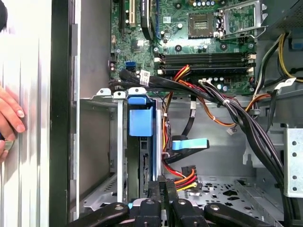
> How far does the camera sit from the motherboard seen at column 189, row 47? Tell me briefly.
Close to 31.8 centimeters.
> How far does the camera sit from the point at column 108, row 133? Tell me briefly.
Close to 33.6 centimeters.
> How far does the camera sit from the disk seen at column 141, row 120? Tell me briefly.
Close to 18.4 centimeters.
